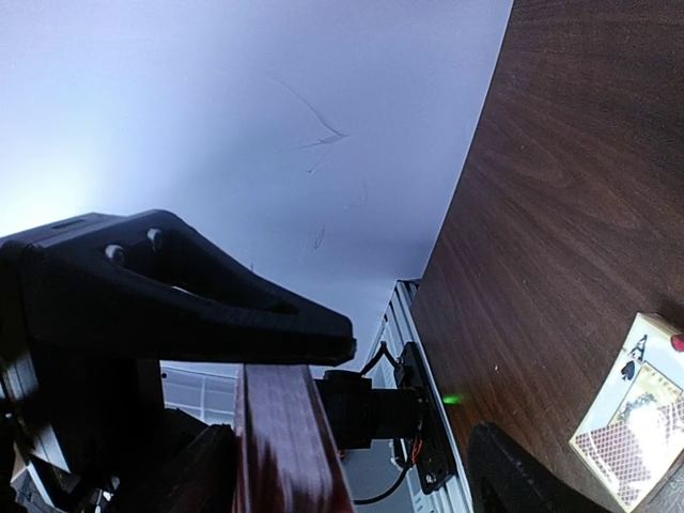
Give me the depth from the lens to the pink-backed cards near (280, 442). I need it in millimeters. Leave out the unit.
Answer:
57
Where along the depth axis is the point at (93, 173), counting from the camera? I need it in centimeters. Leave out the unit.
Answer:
42
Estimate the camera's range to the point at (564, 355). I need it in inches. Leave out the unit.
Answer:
9
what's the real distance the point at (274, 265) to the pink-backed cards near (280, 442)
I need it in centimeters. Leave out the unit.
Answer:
49
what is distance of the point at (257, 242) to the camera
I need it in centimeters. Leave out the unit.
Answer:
52
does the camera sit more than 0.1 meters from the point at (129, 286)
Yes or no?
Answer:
no
